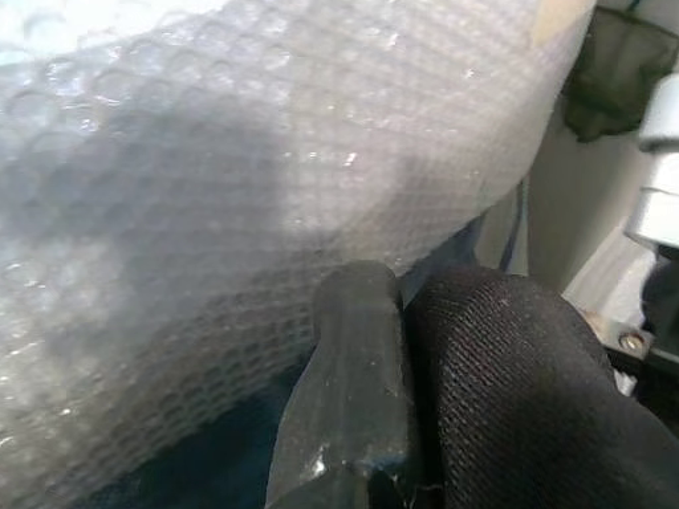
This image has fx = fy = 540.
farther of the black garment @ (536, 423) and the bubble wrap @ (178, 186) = bubble wrap
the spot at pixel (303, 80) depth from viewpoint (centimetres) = 15
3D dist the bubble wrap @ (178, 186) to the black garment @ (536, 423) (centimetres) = 11
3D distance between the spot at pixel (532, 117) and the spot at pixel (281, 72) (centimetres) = 18
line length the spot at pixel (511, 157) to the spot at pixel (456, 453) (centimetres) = 25
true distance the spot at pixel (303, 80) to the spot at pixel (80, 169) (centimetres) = 6
